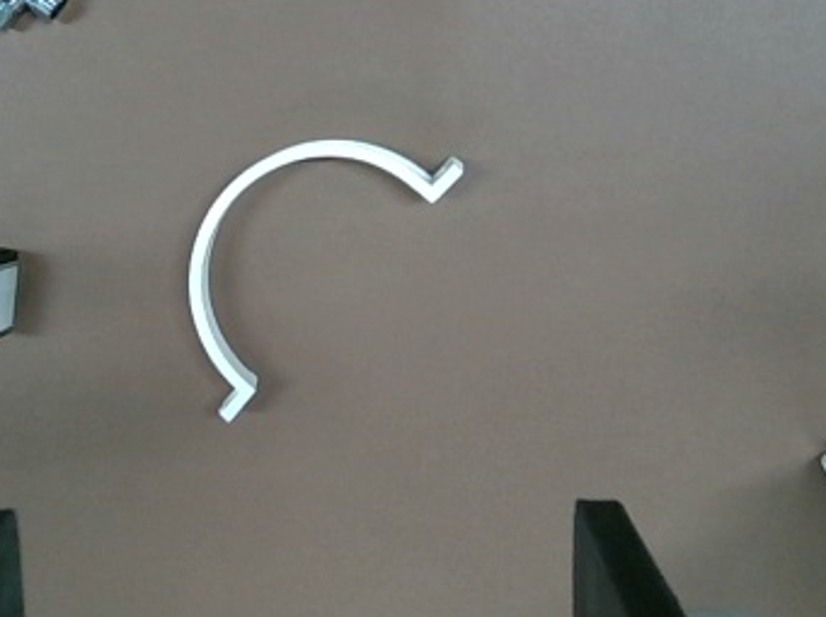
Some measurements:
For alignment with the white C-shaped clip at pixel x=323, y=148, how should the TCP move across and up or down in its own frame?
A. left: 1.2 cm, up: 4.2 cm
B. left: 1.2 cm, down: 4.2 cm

A. left: 1.2 cm, up: 4.2 cm

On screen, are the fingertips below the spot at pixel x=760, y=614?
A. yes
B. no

B. no

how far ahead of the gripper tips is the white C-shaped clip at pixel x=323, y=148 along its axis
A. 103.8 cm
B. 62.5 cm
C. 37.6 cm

C. 37.6 cm

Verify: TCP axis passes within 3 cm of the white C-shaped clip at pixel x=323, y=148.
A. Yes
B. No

B. No

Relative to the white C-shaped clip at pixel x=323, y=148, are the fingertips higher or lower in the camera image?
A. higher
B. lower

B. lower

